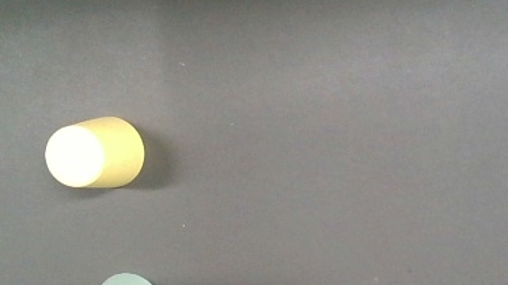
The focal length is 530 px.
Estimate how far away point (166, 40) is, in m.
0.545
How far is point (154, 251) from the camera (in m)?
0.579
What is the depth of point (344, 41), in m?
0.538
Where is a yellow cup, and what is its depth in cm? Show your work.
Position in the image: (98, 152)
Edge pixels: (93, 120), (95, 186)
Apparent size = √((95 − 93)² + (186 − 120)²) = 66 px
Physical size ≈ 6.5 cm
Depth = focal length × physical size ÷ apparent size = 530 × 6.5 ÷ 66 = 52.2 cm
